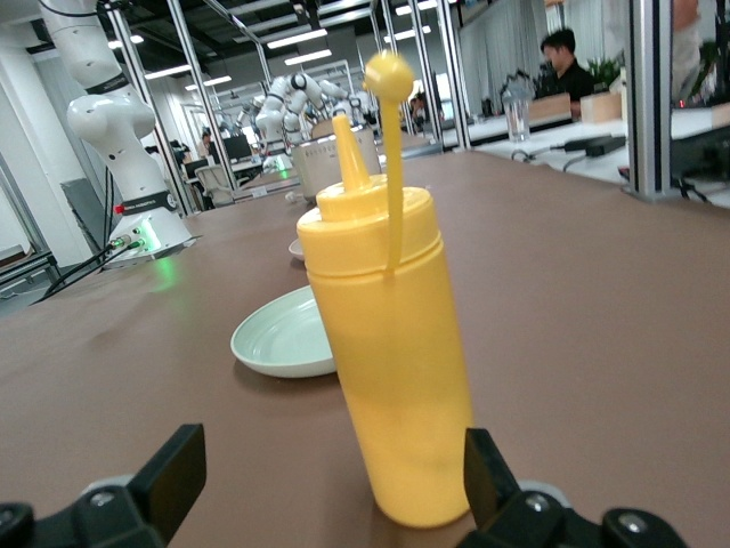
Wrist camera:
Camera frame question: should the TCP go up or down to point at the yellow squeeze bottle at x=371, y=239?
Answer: Up.
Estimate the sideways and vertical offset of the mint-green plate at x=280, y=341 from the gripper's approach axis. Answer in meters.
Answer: Left: 0.078 metres, down: 0.043 metres.
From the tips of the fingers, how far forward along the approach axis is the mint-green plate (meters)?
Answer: 0.294 metres.
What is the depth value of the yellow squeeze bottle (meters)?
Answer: 0.169 metres.
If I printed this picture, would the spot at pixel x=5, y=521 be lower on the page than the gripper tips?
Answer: Yes.
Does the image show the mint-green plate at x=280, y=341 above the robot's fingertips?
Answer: Yes.
